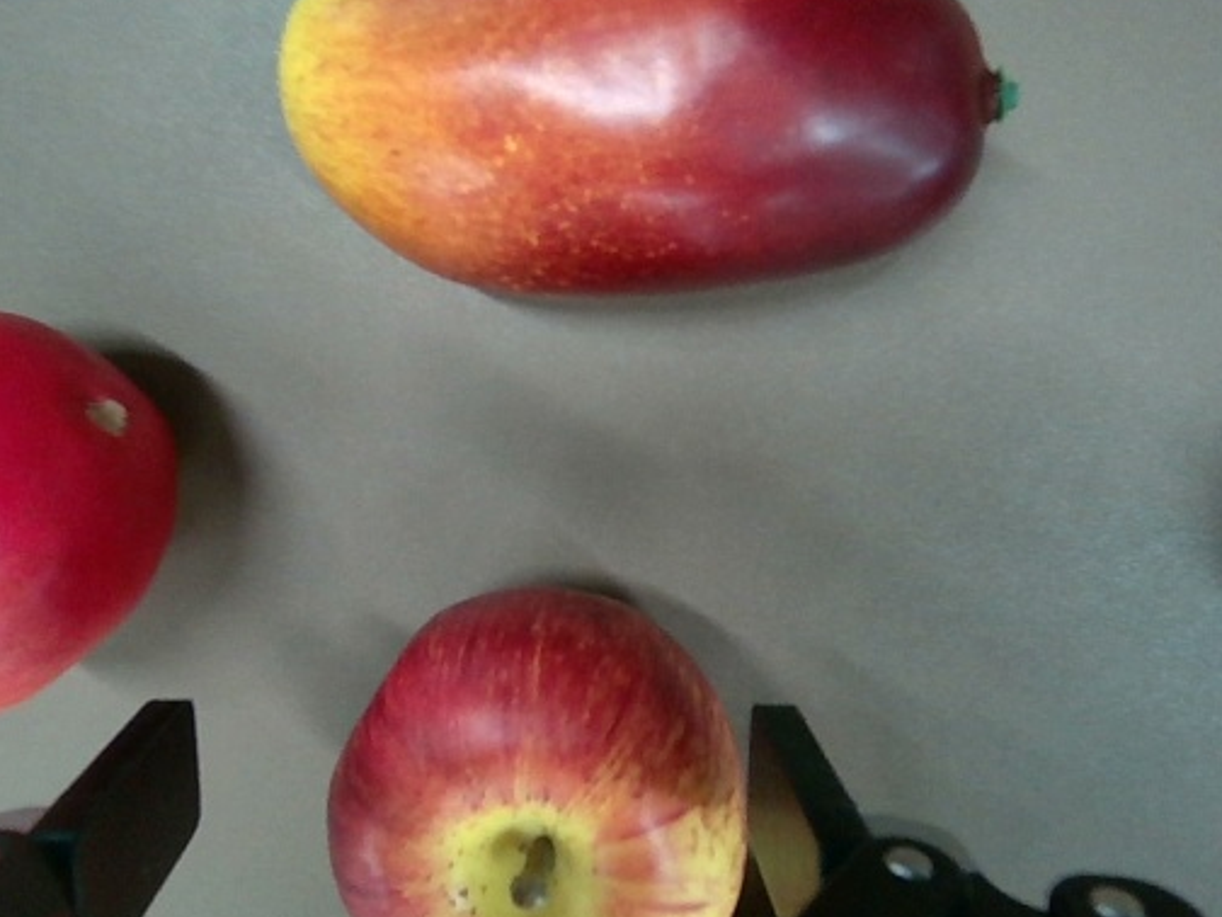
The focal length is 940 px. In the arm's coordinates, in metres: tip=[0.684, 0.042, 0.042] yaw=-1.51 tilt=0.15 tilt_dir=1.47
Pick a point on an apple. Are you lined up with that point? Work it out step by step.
Apple: at (537, 792)
Going straight down, the gripper lands at: (472, 756)
Gap right in the picture ≈ 0.014 m
Gap up in the picture ≈ 0.003 m
Picture right, in the arm's axes = (cos(yaw), sin(yaw)) = (cos(-1.51), sin(-1.51)) = (0.061, -0.998)
Picture up, in the arm's axes = (-sin(yaw), cos(yaw)) = (0.998, 0.061)
Move = gap right × picture right + gap up × picture up = 0.014 × (0.061, -0.998) + 0.003 × (0.998, 0.061) = (0.004, -0.014) m
Target = tip + move = (0.684, 0.042) + (0.004, -0.014) = (0.688, 0.028) m
Length of the move = √(0.004² + (-0.014)²) = 0.015 m
Lined up (within 0.02 m)? 0.015 < 0.02, so yes
